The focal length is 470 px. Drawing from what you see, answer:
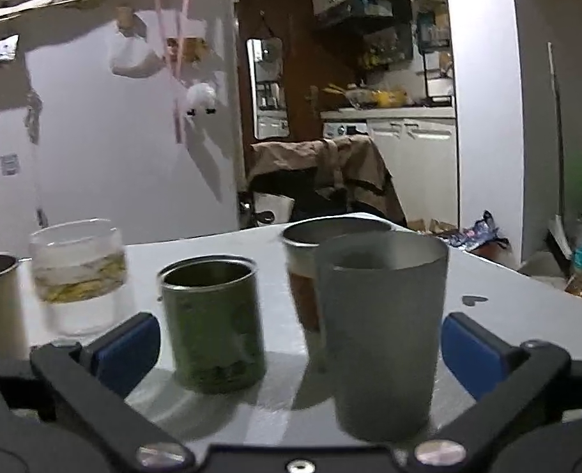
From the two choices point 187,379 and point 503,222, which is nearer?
point 187,379

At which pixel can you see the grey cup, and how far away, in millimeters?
(381, 335), 227 millimeters

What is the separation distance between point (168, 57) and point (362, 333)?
1.188 m

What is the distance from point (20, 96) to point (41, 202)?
0.306 meters

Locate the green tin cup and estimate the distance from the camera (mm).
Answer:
(212, 326), 307 mm

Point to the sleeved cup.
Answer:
(311, 268)

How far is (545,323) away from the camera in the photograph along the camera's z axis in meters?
0.361

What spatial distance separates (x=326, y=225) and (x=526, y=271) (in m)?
1.578

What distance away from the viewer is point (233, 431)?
277mm

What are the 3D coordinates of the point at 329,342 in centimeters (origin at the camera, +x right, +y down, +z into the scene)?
(2.1, 5.7, 24.9)

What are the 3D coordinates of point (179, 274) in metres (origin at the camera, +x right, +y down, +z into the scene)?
(-0.083, 0.029, 0.347)

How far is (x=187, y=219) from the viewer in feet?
4.398

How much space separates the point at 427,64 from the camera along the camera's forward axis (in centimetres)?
283.1

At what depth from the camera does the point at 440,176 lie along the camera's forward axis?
214.0 centimetres

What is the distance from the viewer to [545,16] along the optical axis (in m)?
1.497

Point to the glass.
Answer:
(81,278)

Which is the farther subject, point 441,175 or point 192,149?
point 441,175

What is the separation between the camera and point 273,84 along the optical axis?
3.469 meters

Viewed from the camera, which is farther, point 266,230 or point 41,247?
point 266,230

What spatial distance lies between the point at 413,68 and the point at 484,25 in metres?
1.402

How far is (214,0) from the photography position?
122.4cm
